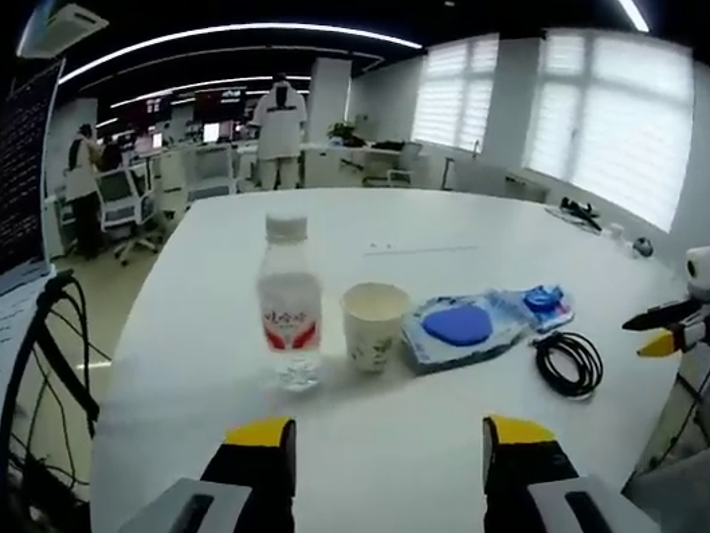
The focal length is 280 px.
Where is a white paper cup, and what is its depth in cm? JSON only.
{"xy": [375, 308], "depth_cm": 28.3}
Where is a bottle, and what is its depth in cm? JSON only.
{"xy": [289, 287], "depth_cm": 20.7}
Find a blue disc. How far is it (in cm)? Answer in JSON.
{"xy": [465, 325], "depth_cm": 38.6}
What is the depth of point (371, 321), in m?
0.259
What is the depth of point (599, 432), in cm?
24.8
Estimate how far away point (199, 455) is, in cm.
18.5
